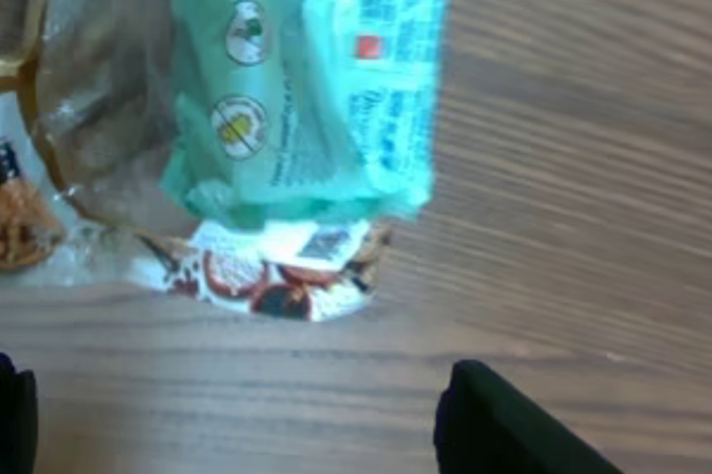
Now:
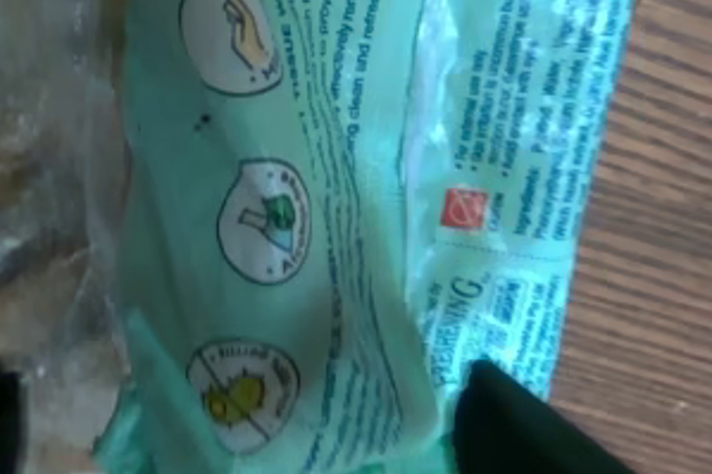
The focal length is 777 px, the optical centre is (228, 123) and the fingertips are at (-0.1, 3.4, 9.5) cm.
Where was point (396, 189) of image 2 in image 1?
[327, 33]
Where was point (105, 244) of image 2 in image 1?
[158, 83]
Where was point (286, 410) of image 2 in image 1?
[262, 137]
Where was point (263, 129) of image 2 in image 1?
out of view
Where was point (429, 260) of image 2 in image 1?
[349, 79]
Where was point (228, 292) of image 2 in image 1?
[229, 71]
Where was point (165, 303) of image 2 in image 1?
[196, 85]
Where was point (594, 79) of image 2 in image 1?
out of view
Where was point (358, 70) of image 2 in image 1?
out of view
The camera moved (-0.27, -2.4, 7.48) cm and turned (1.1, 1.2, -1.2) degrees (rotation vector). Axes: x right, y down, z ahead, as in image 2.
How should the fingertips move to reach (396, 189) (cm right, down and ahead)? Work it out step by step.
Same point in image 1: (327, 33)
Lens distortion: small
Corrected for the turn = (327, 33) rotated by (-1.1, -1.2, 1.2) degrees = (312, 50)
Parallax in y = 50 - 189 = -139 px
Pixels from centre = 50 - 123 = -73 px
Depth = (focal length * move down - pixels from centre * move ahead) / parallax = (777 * (-2.4) - (-73) * 7.48) / (-139) = (-1864.8 - (-546.04)) / (-139) = -1318.76 / (-139) = 9.5 cm
Right of the camera = (x - centre x) * depth / focal length = (396 - 228) * 9.5 / 777 = 2.1 cm
Down from the camera = (y - centre y) * depth / focal length = (189 - 123) * 9.5 / 777 = 0.8 cm
From the fingertips = (right, down, depth) - fingertips = (2.1, 0.8, 9.5) - (-0.1, 3.4, 9.5) = (2.2, -2.6, 0.0) cm
If I closed now, would that point be between the fingertips? no
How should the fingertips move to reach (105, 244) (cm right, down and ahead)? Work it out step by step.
Same point in image 1: (158, 83)
Lens distortion: small
Corrected for the turn = (158, 83) rotated by (-1.1, -1.2, 1.2) degrees = (142, 96)
Parallax in y = 96 - 244 = -148 px
Pixels from centre = 96 - 123 = -27 px
Depth = (focal length * move down - pixels from centre * move ahead) / parallax = (777 * (-2.4) - (-27) * 7.48) / (-148) = (-1864.8 - (-201.96)) / (-148) = -1662.84 / (-148) = 11.2 cm
Right of the camera = (x - centre x) * depth / focal length = (105 - 228) * 11.2 / 777 = -1.8 cm
Down from the camera = (y - centre y) * depth / focal length = (244 - 123) * 11.2 / 777 = 1.7 cm
From the fingertips = (right, down, depth) - fingertips = (-1.8, 1.7, 11.2) - (-0.1, 3.4, 9.5) = (-1.7, -1.7, 1.7) cm
If I closed now, would that point be between the fingertips? no
